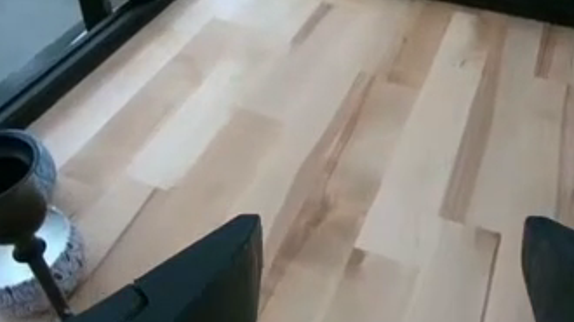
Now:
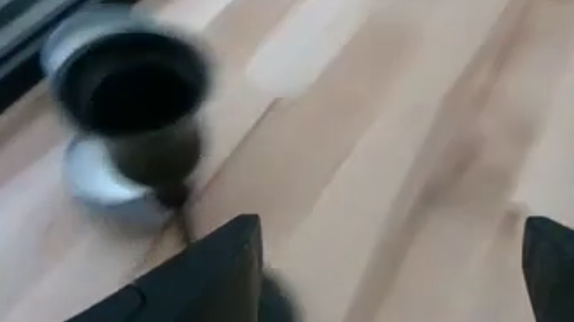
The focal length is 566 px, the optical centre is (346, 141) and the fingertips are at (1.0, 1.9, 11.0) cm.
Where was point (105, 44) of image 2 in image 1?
out of view
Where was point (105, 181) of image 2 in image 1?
[0, 274]
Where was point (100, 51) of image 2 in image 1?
out of view
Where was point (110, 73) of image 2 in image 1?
out of view
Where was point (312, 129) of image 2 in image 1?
[185, 211]
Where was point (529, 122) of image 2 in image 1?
[372, 179]
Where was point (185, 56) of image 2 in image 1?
[25, 145]
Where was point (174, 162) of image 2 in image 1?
[20, 220]
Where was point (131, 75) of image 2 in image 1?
out of view
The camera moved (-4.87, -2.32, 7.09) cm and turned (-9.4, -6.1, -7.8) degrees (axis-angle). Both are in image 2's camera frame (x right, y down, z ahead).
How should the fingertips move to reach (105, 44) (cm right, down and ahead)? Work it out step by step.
Same point in image 1: out of view, so can't triangulate
Depth ≈ 12.6 cm
Right of the camera = (x − centre x) × depth / focal length = (105 − 346) × 12.6 / 566 = -5.4 cm
Down from the camera = (y − centre y) × depth / focal length = (44 − 141) × 12.6 / 566 = -2.2 cm
From the fingertips = (right, down, depth) − fingertips = (-5.4, -2.2, 12.6) − (1.0, 1.9, 11.0) = (-6.4, -4.1, 1.6) cm
Between the fingers? no
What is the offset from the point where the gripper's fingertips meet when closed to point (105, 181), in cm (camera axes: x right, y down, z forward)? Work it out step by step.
Same point in image 1: (0, 274)
Lens distortion: small
With the camera's turn undone = (0, 274) rotated by (9.4, 6.1, 7.8) degrees = (76, 134)
Disparity in y = 134 − 181 = -47 px
Pixels from centre = 134 − 141 = -7 px
Depth = (focal length × move down − pixels from centre × move ahead) / disparity = (566 × (-2.32) − (-7) × 7.09) / (-47) = (-1313.12 − (-49.63)) / (-47) = -1263.49 / (-47) = 26.9 cm
Right of the camera = (x − centre x) × depth / focal length = (105 − 346) × 26.9 / 566 = -11.5 cm
Down from the camera = (y − centre y) × depth / focal length = (181 − 141) × 26.9 / 566 = 1.9 cm
From the fingertips = (right, down, depth) − fingertips = (-11.5, 1.9, 26.9) − (1.0, 1.9, 11.0) = (-12.5, 0.0, 15.9) cm
Between the fingers? no
